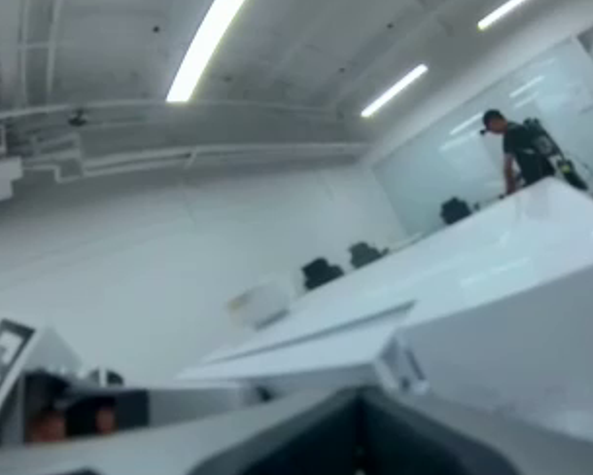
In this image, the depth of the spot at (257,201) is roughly 13 ft.
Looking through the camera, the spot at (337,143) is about 16 ft away.
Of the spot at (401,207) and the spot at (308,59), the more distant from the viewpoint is the spot at (401,207).
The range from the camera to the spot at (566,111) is 10 ft.
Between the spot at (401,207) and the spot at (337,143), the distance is 6 ft.
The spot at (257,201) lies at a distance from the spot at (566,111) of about 16 ft.
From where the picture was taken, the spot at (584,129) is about 9 ft away.
